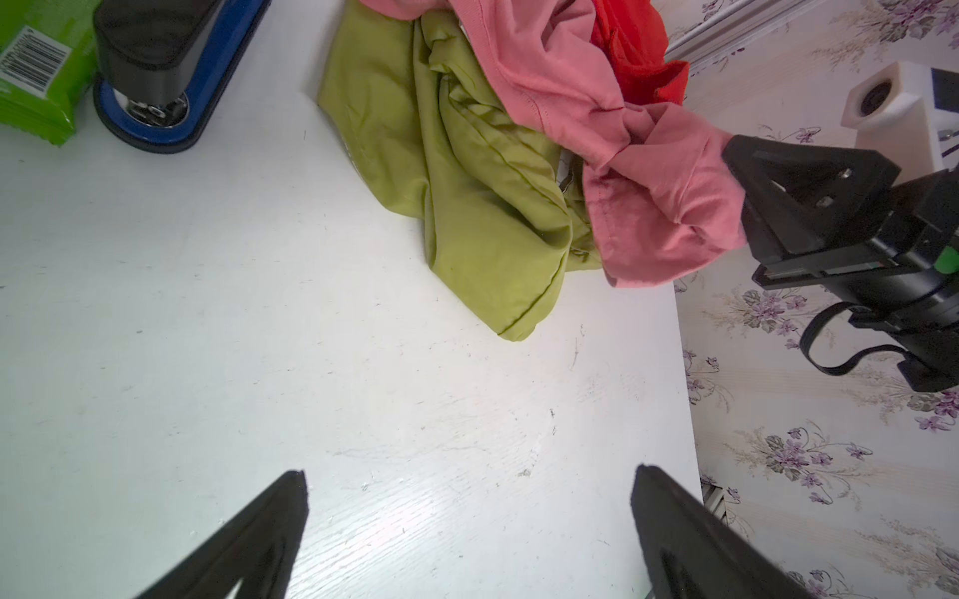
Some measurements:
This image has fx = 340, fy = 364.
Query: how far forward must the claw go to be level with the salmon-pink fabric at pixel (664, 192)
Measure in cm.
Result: 17.4 centimetres
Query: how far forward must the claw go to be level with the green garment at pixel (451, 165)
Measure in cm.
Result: 20.7 centimetres
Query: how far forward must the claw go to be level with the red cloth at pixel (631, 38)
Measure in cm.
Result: 33.4 centimetres
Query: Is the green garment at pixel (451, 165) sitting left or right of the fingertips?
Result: left
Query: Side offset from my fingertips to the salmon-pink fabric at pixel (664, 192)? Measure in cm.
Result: right by 13.5 centimetres
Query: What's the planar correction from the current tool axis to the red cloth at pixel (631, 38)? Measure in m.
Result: right by 0.159 metres, then up by 0.150 metres
